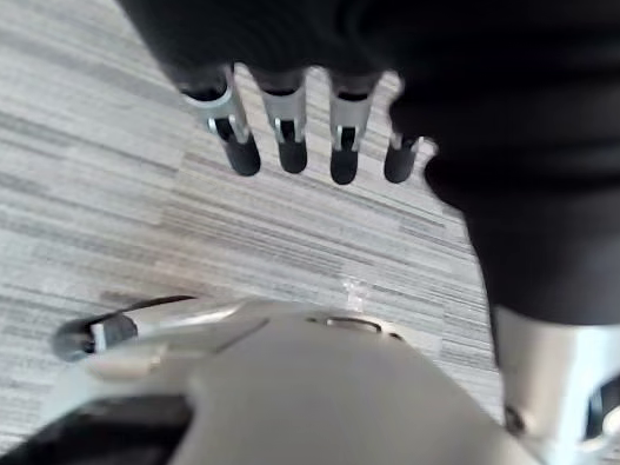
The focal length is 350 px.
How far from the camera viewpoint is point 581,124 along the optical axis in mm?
58

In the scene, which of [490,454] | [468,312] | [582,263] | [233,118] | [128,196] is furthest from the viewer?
[468,312]

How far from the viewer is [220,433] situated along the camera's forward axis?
111 millimetres

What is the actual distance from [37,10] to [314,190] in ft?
1.582

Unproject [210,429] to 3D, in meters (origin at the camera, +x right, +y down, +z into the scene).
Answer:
(-0.032, 0.062, 0.114)

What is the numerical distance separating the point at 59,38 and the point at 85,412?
24.24 inches

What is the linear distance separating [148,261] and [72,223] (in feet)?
0.363

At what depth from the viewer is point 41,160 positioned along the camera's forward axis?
52.0cm

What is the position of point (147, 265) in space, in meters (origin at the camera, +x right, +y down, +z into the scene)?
(-0.238, 0.049, 0.538)

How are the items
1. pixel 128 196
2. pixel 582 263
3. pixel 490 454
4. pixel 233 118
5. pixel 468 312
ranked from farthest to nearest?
pixel 468 312 → pixel 128 196 → pixel 233 118 → pixel 490 454 → pixel 582 263

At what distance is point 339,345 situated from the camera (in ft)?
0.558

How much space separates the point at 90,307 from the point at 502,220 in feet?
1.845

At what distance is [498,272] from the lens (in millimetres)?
94

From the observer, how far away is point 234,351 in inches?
6.74

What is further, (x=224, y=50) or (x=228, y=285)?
(x=228, y=285)

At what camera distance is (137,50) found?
0.579m

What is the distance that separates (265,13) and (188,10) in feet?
0.069

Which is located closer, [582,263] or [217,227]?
[582,263]

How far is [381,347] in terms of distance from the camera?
17.8 cm

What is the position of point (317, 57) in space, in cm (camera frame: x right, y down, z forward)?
(0.2, -5.3, 10.7)

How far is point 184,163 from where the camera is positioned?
57.5 cm

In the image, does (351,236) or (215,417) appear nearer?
(215,417)

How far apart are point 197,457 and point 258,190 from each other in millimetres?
525
